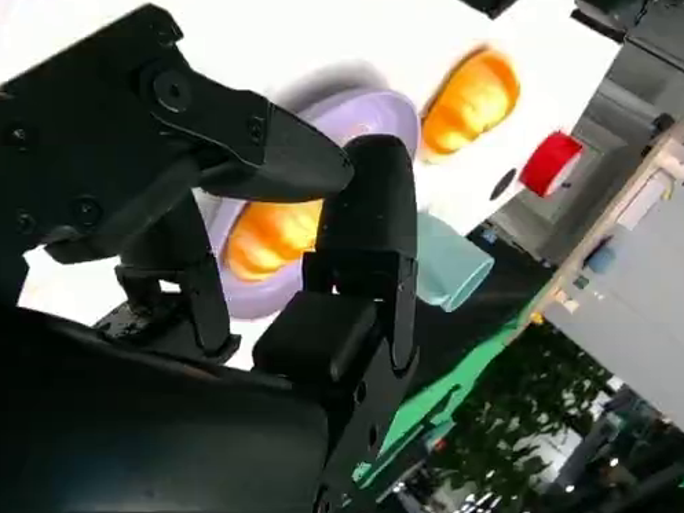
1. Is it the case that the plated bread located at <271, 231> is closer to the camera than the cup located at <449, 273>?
yes
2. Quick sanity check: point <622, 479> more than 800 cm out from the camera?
no
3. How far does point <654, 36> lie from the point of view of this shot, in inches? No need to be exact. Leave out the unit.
85
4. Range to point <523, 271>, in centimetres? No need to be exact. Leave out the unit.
121
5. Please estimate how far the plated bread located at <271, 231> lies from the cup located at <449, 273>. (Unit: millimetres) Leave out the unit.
287
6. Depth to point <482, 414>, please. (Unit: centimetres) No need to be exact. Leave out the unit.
415
